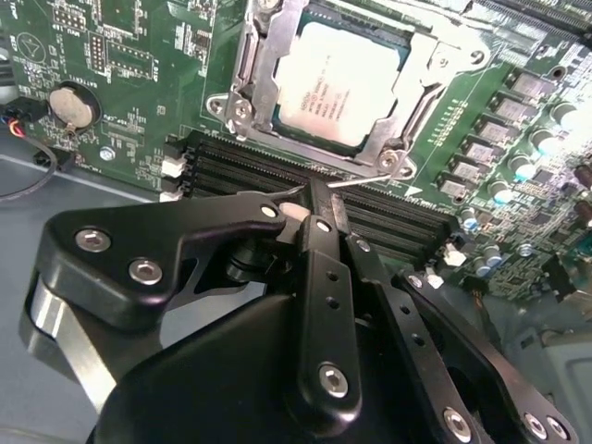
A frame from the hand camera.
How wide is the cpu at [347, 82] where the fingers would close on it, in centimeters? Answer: About 4.6 centimetres.
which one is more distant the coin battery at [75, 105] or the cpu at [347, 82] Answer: The coin battery.
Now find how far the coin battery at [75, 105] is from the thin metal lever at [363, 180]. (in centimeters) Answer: About 14.3 centimetres.
